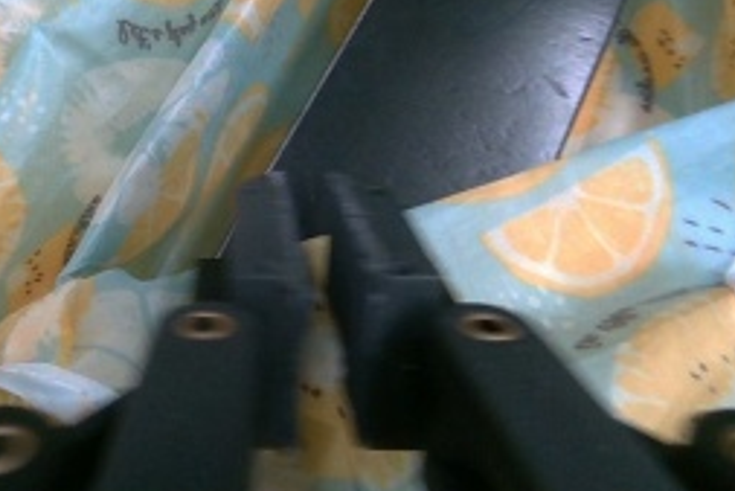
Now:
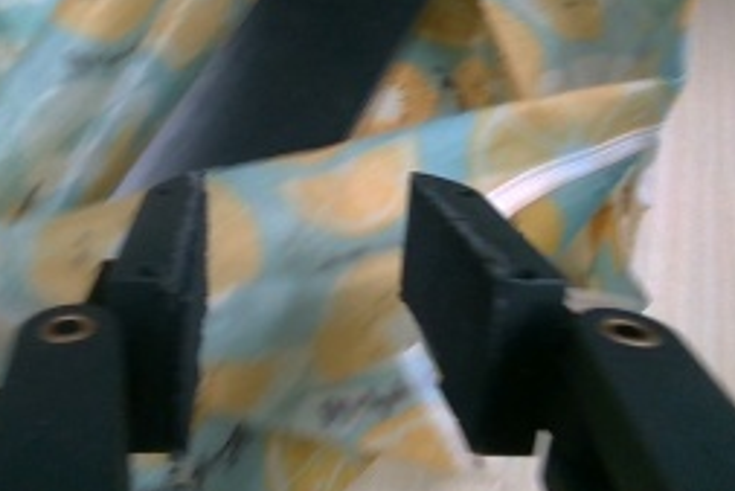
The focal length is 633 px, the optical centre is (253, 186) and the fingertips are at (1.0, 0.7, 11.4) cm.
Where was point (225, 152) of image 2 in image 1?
[369, 166]
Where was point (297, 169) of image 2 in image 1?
[503, 207]
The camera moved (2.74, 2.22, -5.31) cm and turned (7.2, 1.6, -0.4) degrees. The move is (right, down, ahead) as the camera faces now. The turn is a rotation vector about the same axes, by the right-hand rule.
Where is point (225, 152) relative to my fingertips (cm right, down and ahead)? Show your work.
In image 1: (369, 166)
Lens distortion: small
With the camera's turn undone = (369, 166) rotated by (-7.2, -1.6, 0.4) degrees = (351, 246)
Parallax in x = 351 - 225 = 126 px
Pixels from centre = 351 - 253 = 98 px
Depth = (focal length × move right - pixels from centre × move ahead) / parallax = (633 × 2.74 - 98 × (-5.31)) / 126 = (1734.42 - (-520.38)) / 126 = 2254.8 / 126 = 17.9 cm
Right of the camera = (x - centre x) × depth / focal length = (225 - 253) × 17.9 / 633 = -0.8 cm
Down from the camera = (y - centre y) × depth / focal length = (152 - 186) × 17.9 / 633 = -1.0 cm
From the fingertips = (right, down, depth) - fingertips = (-0.8, -1.0, 17.9) - (1.0, 0.7, 11.4) = (-1.8, -1.7, 6.5) cm
Between the fingers? no
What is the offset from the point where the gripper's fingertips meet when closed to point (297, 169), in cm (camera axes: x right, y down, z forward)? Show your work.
In image 1: (503, 207)
Lens distortion: small
With the camera's turn undone = (503, 207) rotated by (-7.2, -1.6, 0.4) degrees = (485, 288)
Parallax in x = 485 - 297 = 188 px
Pixels from centre = 485 - 253 = 232 px
Depth = (focal length × move right - pixels from centre × move ahead) / parallax = (633 × 2.74 - 232 × (-5.31)) / 188 = (1734.42 - (-1231.92)) / 188 = 2966.34 / 188 = 15.8 cm
Right of the camera = (x - centre x) × depth / focal length = (297 - 253) × 15.8 / 633 = 1.1 cm
Down from the camera = (y - centre y) × depth / focal length = (169 - 186) × 15.8 / 633 = -0.4 cm
From the fingertips = (right, down, depth) - fingertips = (1.1, -0.4, 15.8) - (1.0, 0.7, 11.4) = (0.1, -1.1, 4.4) cm
Between the fingers? no
